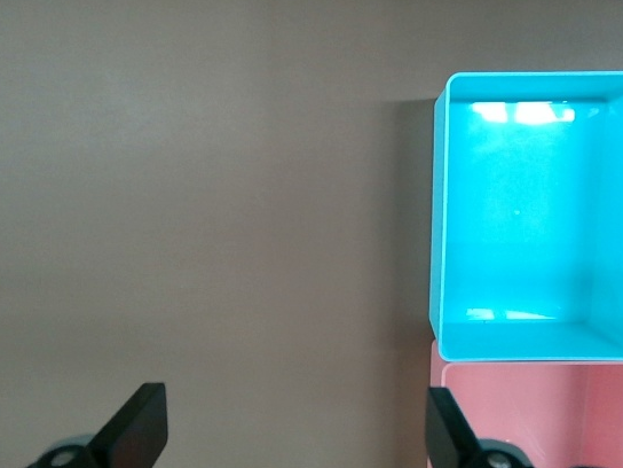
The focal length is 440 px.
Camera distance of the spot at pixel (205, 130) in cm? Round it.
58 centimetres
In this picture, how far from the camera is the spot at pixel (423, 272) in cm? Round it.
59 centimetres
Checking: how far is the spot at pixel (459, 36) from my camera right now in cm? Round it.
54 centimetres
From where this photo was taken, how far away is the spot at pixel (528, 381) in cm? Round it.
60 centimetres
The spot at pixel (459, 36) to the spot at pixel (369, 234), how far in cm? Round it.
27 centimetres
At what distance from the camera does the spot at pixel (369, 234) appear in cm? Round it.
59 centimetres
How far off is the spot at pixel (149, 286) from whoever took this picture in cm? Round it.
61 centimetres
